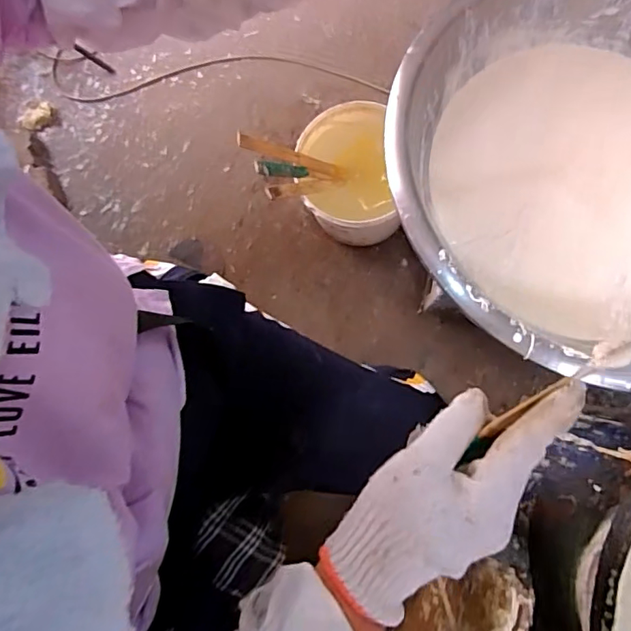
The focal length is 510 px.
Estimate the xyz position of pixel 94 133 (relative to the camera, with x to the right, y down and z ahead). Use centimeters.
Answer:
(-55.1, -47.6, 131.6)

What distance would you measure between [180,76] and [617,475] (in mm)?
1276

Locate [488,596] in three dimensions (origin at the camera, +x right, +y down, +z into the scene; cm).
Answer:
(19.1, 28.8, 60.1)

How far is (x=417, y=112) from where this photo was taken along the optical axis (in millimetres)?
629

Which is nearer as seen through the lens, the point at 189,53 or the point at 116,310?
the point at 116,310

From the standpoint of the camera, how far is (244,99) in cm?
125.6

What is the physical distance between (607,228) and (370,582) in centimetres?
62.5

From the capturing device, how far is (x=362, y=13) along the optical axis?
1220 mm

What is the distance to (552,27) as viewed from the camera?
714 mm

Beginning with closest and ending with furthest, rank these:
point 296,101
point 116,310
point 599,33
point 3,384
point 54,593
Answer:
point 54,593 < point 3,384 < point 116,310 < point 599,33 < point 296,101

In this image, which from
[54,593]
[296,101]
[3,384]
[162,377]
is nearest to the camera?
[54,593]

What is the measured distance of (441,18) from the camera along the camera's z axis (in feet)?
2.032

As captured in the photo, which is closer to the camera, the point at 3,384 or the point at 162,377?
the point at 3,384

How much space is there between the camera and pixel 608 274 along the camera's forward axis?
70.4 centimetres

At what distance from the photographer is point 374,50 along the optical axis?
120.5 cm

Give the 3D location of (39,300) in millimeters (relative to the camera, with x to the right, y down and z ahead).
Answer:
(-117, -11, 245)

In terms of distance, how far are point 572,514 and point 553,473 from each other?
0.104 meters

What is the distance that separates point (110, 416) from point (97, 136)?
1195mm

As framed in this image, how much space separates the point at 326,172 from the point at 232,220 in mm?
310

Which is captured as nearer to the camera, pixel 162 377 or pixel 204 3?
pixel 204 3

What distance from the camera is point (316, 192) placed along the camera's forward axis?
96.7 cm

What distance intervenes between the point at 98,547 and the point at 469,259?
0.588 metres

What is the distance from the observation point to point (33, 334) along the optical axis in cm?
28.5
